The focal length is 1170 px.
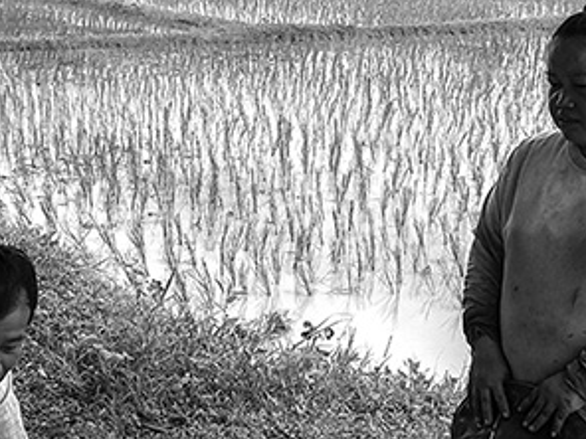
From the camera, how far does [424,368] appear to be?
159 inches

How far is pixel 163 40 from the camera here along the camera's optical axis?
10923 millimetres

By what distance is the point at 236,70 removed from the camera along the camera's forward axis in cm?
943

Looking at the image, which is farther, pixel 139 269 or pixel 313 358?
pixel 139 269

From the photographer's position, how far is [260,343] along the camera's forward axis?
13.0ft

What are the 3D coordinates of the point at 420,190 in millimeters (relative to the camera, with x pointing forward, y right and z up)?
(6085, 643, 146)

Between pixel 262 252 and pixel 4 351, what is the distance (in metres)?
3.24

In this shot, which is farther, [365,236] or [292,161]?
[292,161]

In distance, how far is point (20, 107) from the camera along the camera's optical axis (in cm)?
776

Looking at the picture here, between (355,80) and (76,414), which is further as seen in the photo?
(355,80)

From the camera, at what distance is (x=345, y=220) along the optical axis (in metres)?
5.59

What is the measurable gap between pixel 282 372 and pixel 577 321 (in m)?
1.65

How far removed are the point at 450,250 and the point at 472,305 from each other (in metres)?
2.88

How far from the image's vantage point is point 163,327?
3.93 m

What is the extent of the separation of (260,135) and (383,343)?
3104 mm

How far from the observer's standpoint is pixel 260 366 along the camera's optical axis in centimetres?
369

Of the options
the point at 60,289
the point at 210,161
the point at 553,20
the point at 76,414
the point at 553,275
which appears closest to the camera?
the point at 553,275

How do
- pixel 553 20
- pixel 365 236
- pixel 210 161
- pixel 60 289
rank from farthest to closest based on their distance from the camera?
pixel 553 20 > pixel 210 161 > pixel 365 236 > pixel 60 289

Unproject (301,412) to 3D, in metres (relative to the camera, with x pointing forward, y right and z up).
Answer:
(3.46, 0.02, -0.57)

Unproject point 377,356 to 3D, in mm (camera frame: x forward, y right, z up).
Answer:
(4196, 293, -487)

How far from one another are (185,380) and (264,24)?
29.2ft

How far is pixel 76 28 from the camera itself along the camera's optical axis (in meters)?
11.8

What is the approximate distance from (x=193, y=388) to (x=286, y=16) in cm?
1011
